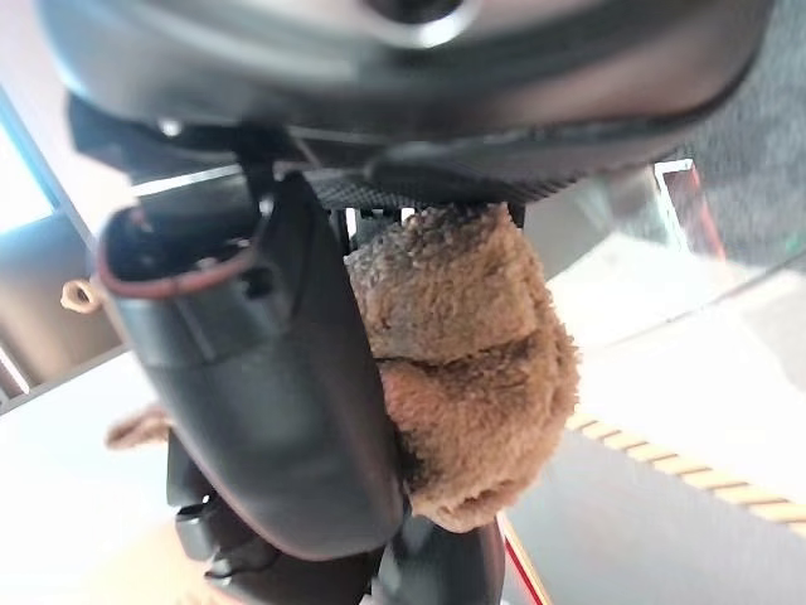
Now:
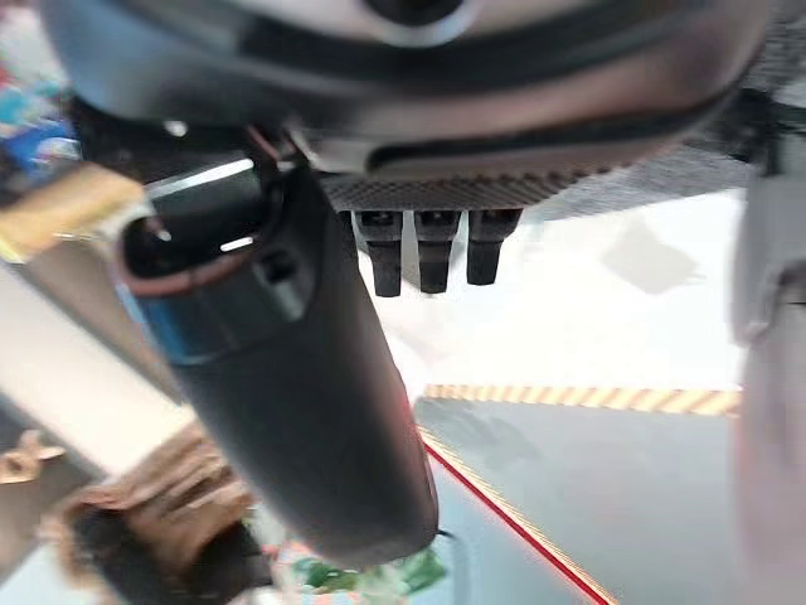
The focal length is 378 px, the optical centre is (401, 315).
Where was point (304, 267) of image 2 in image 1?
on the gripper
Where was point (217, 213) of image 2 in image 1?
on the gripper
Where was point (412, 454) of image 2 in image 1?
on the gripper
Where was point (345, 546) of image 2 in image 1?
on the gripper
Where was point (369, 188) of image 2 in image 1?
on the gripper
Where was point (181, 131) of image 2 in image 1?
on the gripper
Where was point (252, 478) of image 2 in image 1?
on the gripper
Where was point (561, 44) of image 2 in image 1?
on the gripper
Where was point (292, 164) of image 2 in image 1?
on the gripper
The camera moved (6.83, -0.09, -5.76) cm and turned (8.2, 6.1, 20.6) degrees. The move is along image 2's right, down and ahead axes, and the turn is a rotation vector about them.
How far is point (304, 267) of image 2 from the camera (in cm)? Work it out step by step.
Match in image 1: it moves with the camera, so can't triangulate
Depth by eye ≈ 6.0 cm
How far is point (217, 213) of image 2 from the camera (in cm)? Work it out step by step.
Match in image 1: it moves with the camera, so can't triangulate
Depth by eye ≈ 6.0 cm
